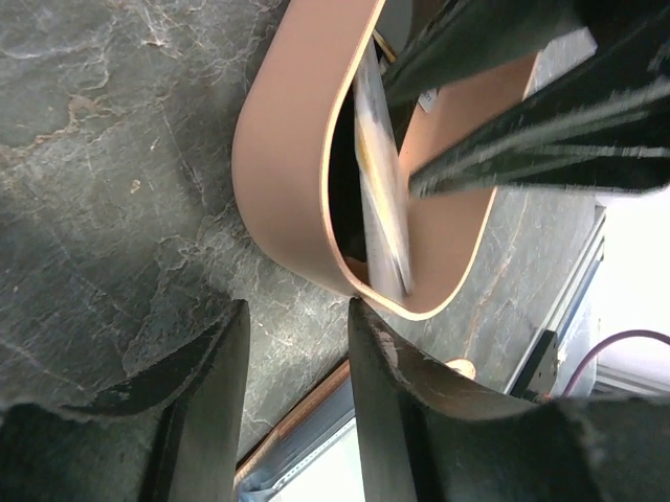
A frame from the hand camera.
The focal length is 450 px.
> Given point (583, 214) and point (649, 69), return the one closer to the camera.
point (649, 69)
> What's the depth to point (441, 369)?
approx. 0.090 m
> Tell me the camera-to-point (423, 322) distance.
approx. 0.255 m
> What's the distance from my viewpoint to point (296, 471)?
approx. 0.162 m
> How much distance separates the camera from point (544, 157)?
approx. 0.146 m
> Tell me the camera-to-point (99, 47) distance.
approx. 0.103 m
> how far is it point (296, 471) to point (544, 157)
approx. 0.136 m
